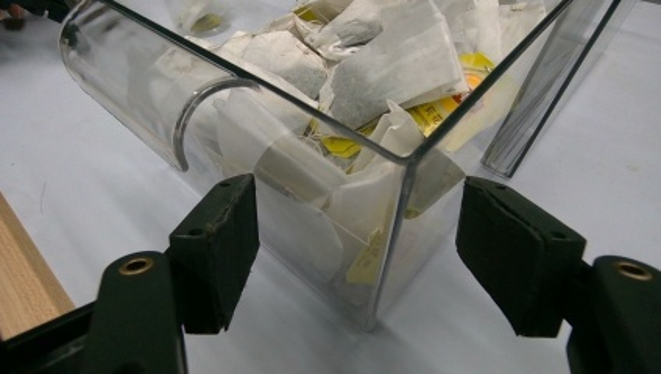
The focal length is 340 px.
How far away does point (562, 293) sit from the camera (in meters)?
0.067

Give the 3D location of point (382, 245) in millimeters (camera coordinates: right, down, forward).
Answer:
(11, 12, 69)

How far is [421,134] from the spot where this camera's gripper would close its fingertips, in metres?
0.033

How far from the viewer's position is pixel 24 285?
14.2 cm

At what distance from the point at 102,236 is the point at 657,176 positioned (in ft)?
0.935

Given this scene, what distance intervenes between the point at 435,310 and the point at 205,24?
0.287m

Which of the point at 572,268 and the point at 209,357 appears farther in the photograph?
the point at 209,357

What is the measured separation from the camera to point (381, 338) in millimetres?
128

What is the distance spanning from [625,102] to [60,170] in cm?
35.1

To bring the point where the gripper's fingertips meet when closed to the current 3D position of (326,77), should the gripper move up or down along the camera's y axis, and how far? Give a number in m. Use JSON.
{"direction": "up", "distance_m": 0.056}

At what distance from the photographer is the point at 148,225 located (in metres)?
0.163

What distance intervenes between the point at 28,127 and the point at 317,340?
223mm

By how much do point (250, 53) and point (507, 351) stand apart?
158 mm

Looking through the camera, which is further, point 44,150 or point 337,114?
point 44,150

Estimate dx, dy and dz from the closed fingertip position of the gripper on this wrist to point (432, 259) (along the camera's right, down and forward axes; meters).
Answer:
(0.037, 0.026, 0.037)

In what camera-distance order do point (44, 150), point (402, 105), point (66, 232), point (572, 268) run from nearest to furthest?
point (572, 268) → point (402, 105) → point (66, 232) → point (44, 150)

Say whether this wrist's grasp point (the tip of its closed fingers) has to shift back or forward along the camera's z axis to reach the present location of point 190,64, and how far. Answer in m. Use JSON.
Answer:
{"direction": "back", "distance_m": 0.036}

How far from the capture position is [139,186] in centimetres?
17.9

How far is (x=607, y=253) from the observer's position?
0.151m

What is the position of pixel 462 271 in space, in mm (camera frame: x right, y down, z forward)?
(57, 37, 145)

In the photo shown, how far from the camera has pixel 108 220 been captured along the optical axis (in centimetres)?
16.5

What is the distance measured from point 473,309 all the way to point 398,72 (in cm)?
9.7

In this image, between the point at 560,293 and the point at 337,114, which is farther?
the point at 337,114

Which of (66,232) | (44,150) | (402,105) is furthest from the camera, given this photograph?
(44,150)

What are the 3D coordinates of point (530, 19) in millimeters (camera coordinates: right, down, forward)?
(79, -66, 133)

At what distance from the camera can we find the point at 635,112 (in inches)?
8.49

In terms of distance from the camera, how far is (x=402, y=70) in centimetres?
12.1
